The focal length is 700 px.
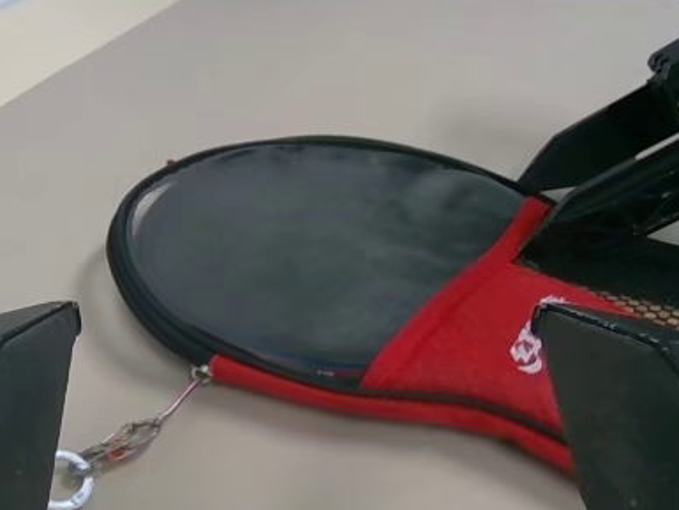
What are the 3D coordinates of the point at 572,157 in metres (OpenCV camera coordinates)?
(0.103, -0.043, 0.325)

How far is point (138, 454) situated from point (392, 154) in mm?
207

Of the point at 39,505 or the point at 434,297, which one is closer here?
the point at 39,505

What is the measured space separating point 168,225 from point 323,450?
138 mm

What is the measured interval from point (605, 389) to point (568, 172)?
0.832 ft

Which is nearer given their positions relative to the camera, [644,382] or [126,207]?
[644,382]

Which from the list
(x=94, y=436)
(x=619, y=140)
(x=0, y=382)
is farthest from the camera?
(x=619, y=140)

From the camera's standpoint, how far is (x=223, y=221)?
1.033 ft

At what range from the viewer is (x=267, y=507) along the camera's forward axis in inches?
8.26

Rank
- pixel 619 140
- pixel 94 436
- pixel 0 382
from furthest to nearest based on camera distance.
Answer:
pixel 619 140, pixel 94 436, pixel 0 382

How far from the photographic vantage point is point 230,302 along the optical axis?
0.869 ft

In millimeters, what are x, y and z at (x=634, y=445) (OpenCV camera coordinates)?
(33, 22, 83)

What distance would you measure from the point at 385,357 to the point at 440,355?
0.057 ft

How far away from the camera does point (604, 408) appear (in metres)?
0.09

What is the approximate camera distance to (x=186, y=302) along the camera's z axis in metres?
0.27

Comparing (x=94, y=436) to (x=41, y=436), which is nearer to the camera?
(x=41, y=436)

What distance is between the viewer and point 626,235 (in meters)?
0.28

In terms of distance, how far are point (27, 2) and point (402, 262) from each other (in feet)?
2.20

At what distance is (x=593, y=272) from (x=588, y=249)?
11mm

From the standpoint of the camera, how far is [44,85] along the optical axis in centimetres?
53.1

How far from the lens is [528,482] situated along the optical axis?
0.21 meters

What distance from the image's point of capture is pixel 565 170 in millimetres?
328

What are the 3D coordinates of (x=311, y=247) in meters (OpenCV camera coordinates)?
(-0.012, -0.003, 0.296)
